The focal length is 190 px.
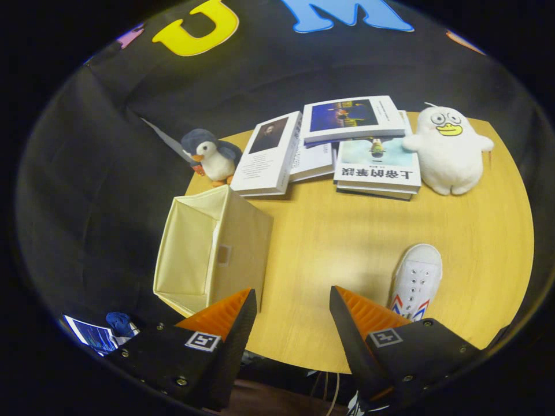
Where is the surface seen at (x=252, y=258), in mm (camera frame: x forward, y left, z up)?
(374, 52, -118)

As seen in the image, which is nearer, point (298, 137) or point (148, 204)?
point (298, 137)

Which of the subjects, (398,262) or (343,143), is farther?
(343,143)

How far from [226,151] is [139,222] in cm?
76.2

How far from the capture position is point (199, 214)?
48.6 cm

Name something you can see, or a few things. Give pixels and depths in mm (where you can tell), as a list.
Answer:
- white duck plush (448, 150)
- penguin plush (210, 156): 500 mm
- round wooden table (355, 243): 348 mm
- cream fabric storage box (210, 248)

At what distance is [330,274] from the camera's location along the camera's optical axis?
347 mm

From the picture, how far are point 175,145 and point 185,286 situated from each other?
100.1 centimetres

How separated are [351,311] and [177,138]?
1169 millimetres

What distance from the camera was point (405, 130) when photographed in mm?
309

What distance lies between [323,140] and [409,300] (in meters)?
0.41

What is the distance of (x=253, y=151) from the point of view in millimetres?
506

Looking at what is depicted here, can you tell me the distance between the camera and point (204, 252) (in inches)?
19.29

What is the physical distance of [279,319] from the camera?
0.35 m

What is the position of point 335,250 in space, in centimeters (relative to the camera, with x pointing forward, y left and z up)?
(36.2, -11.7, -9.9)

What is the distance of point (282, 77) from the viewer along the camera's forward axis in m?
0.48

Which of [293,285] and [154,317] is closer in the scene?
[293,285]

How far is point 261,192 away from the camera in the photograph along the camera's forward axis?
433mm
